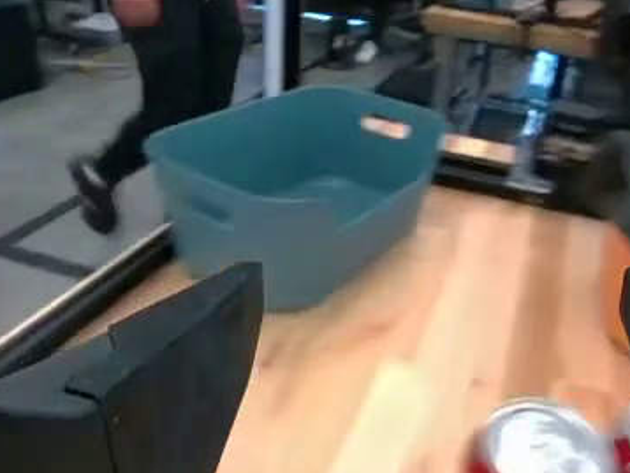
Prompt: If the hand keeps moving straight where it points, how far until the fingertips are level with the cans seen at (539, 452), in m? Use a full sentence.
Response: The approach-axis offset between the TCP and the cans seen at (539, 452) is 0.096 m.

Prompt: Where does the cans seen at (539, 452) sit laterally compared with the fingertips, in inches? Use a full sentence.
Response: Relative to the jaws, the side-to-side position of the cans seen at (539, 452) is 2.1 in right.

